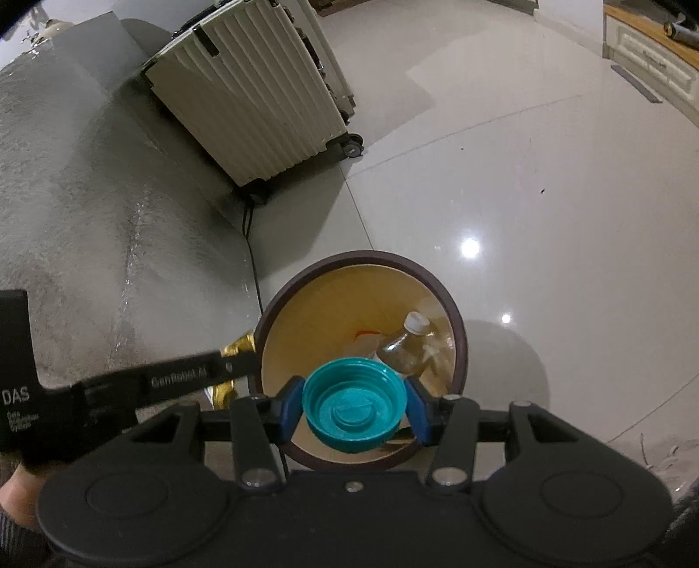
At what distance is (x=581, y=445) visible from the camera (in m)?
0.06

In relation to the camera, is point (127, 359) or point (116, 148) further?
point (116, 148)

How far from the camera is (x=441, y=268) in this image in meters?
0.62

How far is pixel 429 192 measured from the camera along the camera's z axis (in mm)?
702

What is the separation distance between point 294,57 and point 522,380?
792 millimetres

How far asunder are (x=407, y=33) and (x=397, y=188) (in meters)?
1.10

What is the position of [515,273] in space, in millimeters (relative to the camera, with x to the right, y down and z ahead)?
(297, -58, 562)

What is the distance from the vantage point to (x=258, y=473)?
57mm

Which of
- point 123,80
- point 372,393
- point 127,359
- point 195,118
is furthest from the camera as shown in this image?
point 195,118

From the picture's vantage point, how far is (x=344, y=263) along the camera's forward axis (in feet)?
1.26

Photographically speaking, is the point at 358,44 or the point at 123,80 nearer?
the point at 123,80

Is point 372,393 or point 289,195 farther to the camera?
point 289,195

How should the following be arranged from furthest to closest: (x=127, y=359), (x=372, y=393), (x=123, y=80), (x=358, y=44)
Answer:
(x=358, y=44)
(x=123, y=80)
(x=127, y=359)
(x=372, y=393)

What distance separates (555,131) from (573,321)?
0.53 m

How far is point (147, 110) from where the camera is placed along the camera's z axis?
49.8 cm

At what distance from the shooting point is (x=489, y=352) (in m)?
0.53

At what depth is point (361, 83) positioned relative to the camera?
3.343ft

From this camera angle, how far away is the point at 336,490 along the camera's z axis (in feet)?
0.18

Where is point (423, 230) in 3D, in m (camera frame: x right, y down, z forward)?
(0.140, -0.157, 0.670)

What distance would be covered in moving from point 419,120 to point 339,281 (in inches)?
26.55

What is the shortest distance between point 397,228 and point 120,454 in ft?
2.25

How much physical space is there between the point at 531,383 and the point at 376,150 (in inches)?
27.27

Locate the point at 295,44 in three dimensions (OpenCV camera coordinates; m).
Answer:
(-0.134, -0.560, 0.529)
